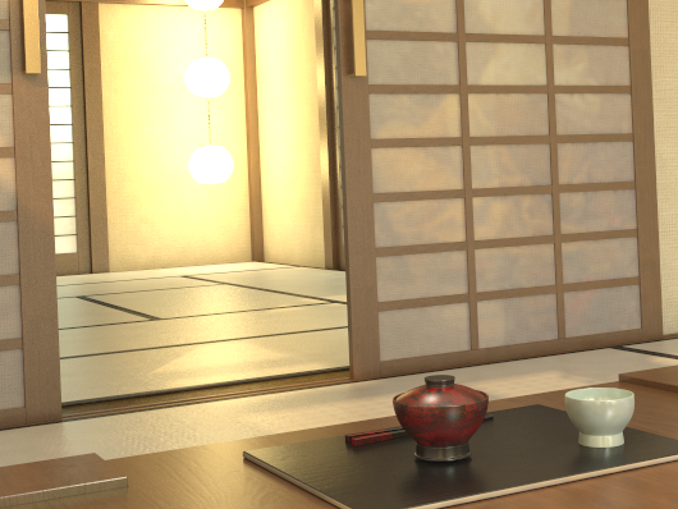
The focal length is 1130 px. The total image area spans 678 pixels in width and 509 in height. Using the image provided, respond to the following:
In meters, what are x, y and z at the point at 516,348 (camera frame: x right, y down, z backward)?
(0.63, 0.33, -4.01)

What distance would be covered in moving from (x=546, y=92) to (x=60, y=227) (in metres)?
6.07

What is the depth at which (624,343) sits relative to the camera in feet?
13.8

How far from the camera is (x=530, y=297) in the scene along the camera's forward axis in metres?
4.04

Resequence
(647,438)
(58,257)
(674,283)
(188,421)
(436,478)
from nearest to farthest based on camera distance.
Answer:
1. (436,478)
2. (647,438)
3. (188,421)
4. (674,283)
5. (58,257)

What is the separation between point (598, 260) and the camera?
417cm

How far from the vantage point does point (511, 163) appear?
398 centimetres

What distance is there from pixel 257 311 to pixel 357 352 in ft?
7.30

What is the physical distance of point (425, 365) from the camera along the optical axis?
385 cm

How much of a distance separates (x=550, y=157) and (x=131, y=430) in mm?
1817

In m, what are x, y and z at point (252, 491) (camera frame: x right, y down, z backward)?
(-0.08, 0.23, -1.13)

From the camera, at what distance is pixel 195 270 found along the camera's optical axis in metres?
9.15

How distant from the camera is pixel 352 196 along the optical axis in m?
3.71

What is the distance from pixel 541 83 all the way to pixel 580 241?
59 cm

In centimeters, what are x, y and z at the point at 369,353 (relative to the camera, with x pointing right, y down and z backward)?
(10, 32, -375)

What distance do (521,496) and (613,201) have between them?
3.28 meters

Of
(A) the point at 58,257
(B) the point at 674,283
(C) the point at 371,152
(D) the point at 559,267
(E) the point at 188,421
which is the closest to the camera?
(E) the point at 188,421

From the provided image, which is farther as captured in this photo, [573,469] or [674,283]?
[674,283]

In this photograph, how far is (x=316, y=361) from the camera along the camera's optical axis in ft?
13.6

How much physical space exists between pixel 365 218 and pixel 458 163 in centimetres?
41

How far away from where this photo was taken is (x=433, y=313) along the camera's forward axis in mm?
3867

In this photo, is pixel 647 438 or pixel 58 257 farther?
pixel 58 257

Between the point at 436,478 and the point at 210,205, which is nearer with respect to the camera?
the point at 436,478
